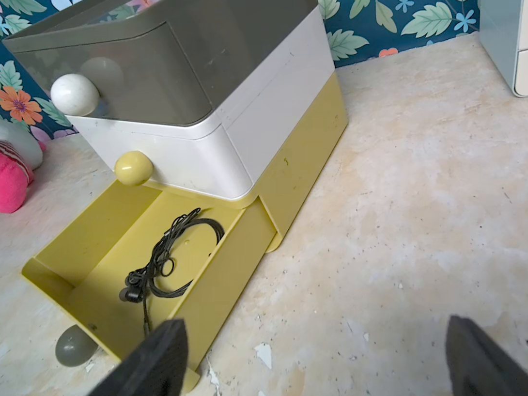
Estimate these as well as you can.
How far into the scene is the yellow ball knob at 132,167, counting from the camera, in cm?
27 centimetres
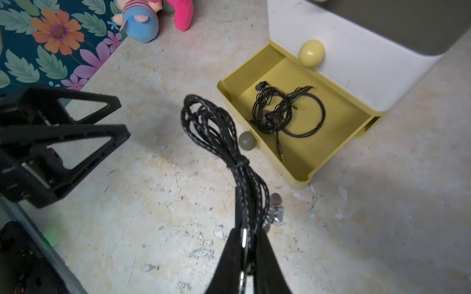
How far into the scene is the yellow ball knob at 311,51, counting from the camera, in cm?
19 centimetres
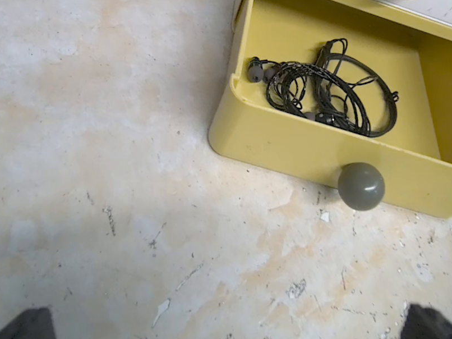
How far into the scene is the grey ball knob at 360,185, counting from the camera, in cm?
23 centimetres
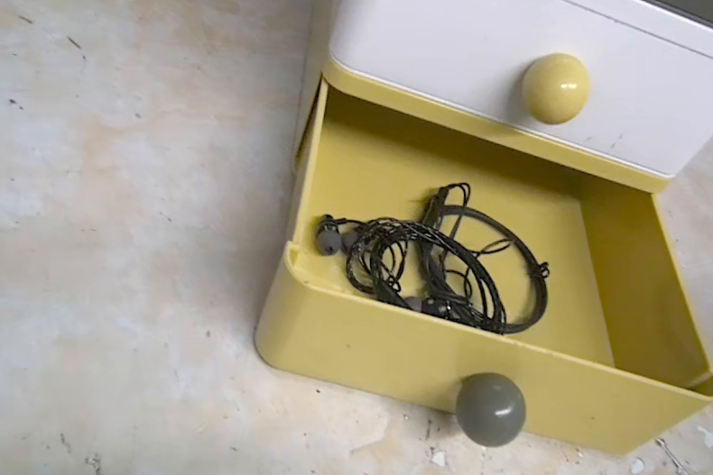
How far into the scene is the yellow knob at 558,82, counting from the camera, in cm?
26 centimetres
